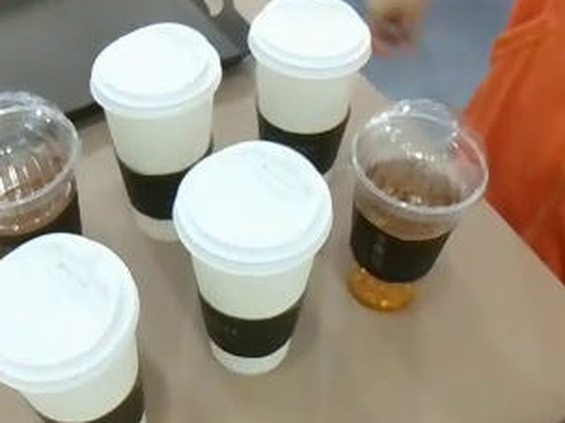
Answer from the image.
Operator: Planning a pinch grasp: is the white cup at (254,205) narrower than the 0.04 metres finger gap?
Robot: No.
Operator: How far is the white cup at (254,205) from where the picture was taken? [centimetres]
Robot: Close to 37.0 centimetres.
